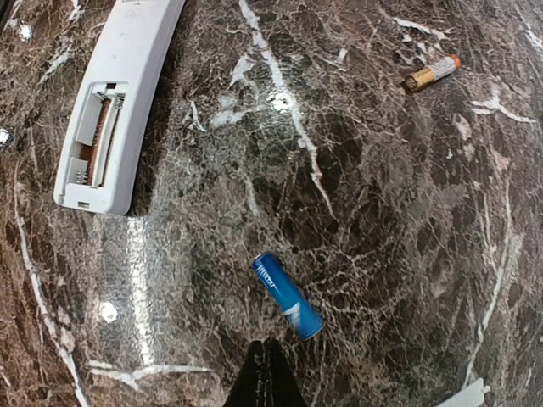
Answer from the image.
lens-to-point at (89, 223) distance (mm)	131
Distance (the point at (228, 233), the point at (328, 281)) (mm)	52
the point at (328, 281) z-depth (mm)	131
the point at (109, 248) depth from viewpoint (mm)	130
depth to the point at (333, 86) (mm)	139
